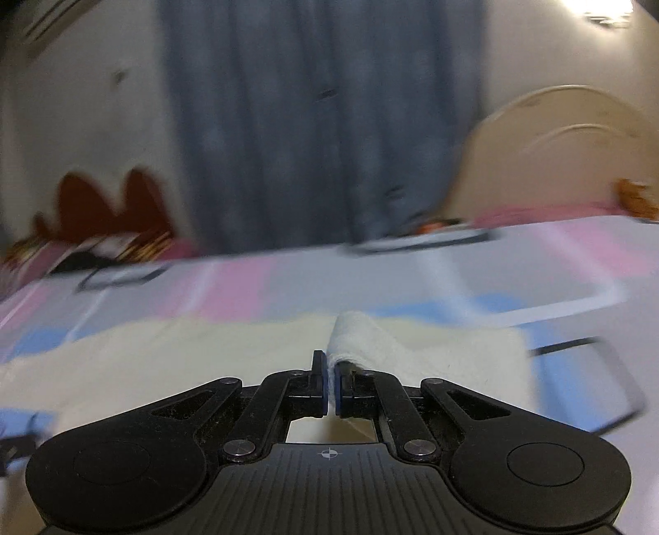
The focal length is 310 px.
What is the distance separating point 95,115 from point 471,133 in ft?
6.106

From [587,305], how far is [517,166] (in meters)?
1.163

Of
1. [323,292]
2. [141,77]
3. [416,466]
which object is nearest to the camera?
[416,466]

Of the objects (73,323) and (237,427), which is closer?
(237,427)

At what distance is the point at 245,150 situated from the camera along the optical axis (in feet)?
3.740

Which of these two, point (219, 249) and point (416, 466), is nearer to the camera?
point (416, 466)

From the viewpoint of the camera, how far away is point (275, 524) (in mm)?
37

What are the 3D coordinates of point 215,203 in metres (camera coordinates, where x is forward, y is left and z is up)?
(1.266, 0.506, 0.361)

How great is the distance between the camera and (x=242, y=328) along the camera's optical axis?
0.332m

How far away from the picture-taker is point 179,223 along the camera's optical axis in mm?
1370

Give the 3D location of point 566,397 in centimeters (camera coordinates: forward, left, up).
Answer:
(18.9, -20.0, -9.5)

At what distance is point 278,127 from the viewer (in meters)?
1.112

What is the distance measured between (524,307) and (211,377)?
33.5cm

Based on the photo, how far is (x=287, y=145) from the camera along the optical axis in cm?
115.5

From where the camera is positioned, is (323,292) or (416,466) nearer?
(416,466)

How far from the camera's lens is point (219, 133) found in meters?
1.095

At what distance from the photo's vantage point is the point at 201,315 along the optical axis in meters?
0.369

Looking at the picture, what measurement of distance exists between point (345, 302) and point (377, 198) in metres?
0.935

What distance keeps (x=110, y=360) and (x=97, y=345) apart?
0.192ft

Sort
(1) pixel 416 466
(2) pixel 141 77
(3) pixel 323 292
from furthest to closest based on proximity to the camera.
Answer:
(2) pixel 141 77 > (3) pixel 323 292 > (1) pixel 416 466

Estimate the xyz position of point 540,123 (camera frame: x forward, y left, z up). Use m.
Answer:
(1.007, -0.954, 0.731)

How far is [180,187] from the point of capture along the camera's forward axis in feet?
4.213

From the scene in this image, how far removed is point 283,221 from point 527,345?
1.179 metres
